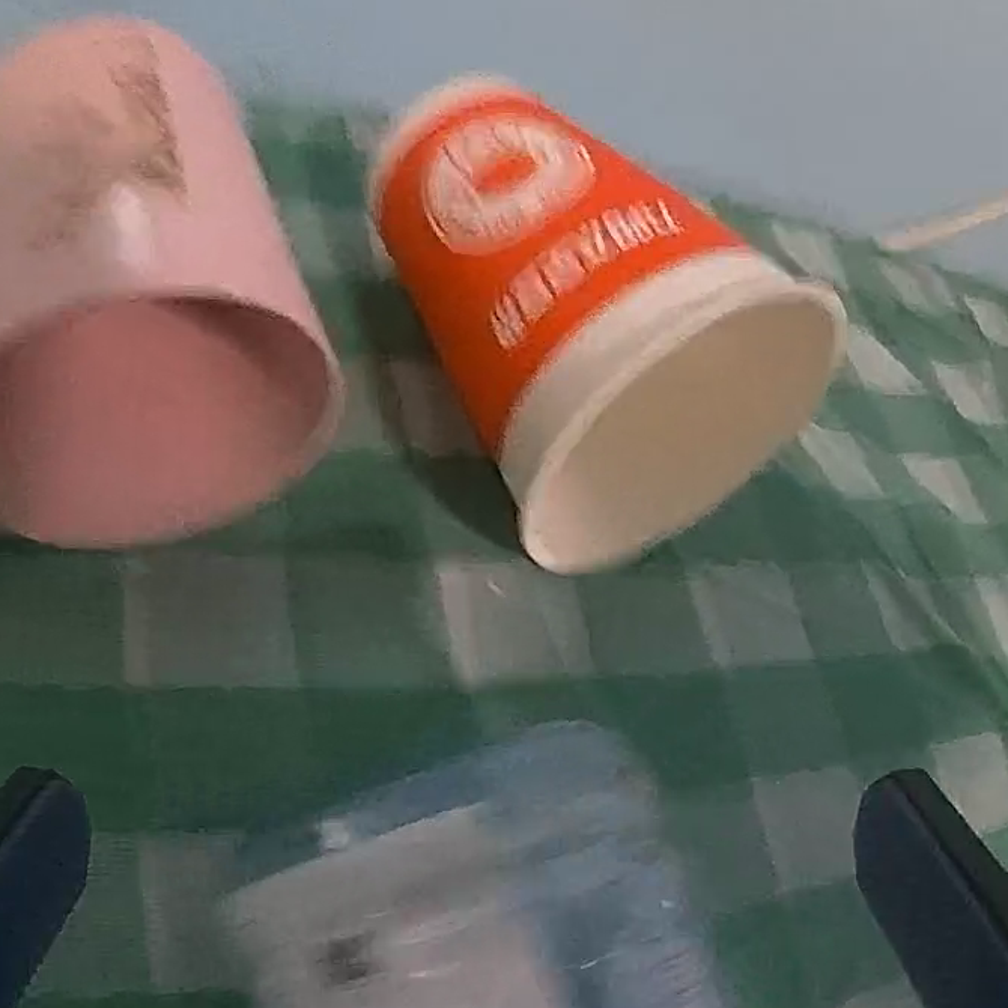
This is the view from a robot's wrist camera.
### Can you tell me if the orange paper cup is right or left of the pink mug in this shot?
right

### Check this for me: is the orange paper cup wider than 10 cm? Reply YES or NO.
NO

